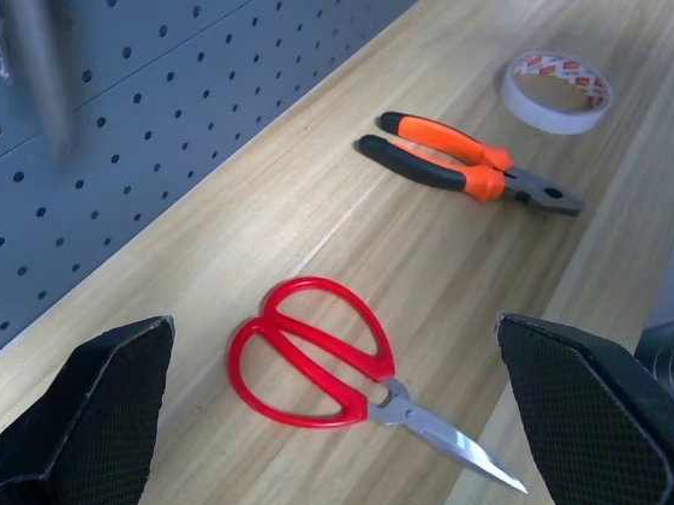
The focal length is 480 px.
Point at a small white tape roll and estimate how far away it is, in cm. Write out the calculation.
Location: (577, 72)
Edge pixels: (504, 76), (606, 110)
Size in the image = √((606 - 504)² + (110 - 76)²) = 108 px
Actual size ≈ 8.2 cm
Depth = focal length · actual size / size in the image = 480 · 8.2 / 108 = 36.4 cm
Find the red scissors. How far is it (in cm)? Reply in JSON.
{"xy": [270, 325], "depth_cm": 26.7}
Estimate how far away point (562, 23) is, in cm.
45.6
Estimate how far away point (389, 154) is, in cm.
33.4
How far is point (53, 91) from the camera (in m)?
0.198
